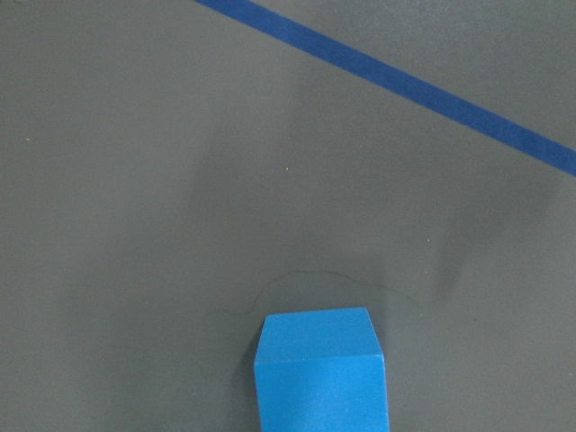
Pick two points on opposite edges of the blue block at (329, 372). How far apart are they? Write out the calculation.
Real size ≈ 4.9 cm
Edges: (256, 378), (383, 368)
Size in pixels = √((383 − 256)² + (378 − 368)²) = 127 px
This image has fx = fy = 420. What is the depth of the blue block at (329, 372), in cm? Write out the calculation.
Depth = focal length × real size ÷ size in pixels = 420 × 4.9 ÷ 127 = 16.2 cm
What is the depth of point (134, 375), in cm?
22.0
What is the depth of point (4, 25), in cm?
19.6
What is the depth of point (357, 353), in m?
0.162
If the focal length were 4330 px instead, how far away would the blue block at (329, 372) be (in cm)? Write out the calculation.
Depth = focal length × real size ÷ size in pixels = 4330 × 4.9 ÷ 127 = 167.1 cm
